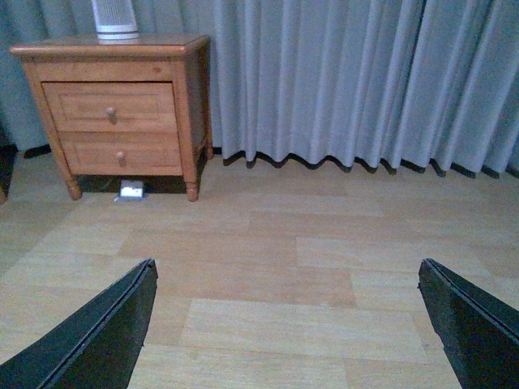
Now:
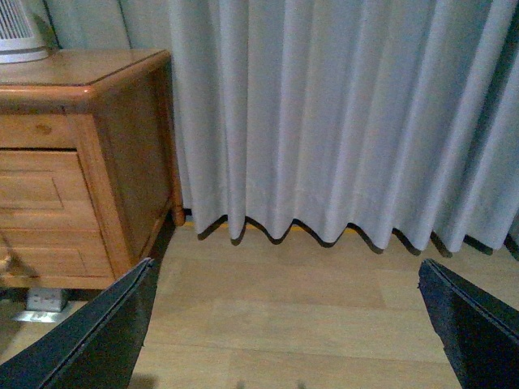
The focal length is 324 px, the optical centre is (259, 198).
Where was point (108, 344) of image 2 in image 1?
on the gripper
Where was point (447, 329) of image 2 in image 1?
on the gripper
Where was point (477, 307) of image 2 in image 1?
on the gripper
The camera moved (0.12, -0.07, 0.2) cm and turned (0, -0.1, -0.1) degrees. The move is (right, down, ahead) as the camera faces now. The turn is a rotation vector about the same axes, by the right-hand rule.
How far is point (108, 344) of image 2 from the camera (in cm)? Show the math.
In image 1: it moves with the camera, so can't triangulate
Depth by eye ≈ 7.4 cm
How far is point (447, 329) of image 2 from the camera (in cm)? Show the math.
In image 1: it moves with the camera, so can't triangulate
Depth by eye ≈ 8.8 cm
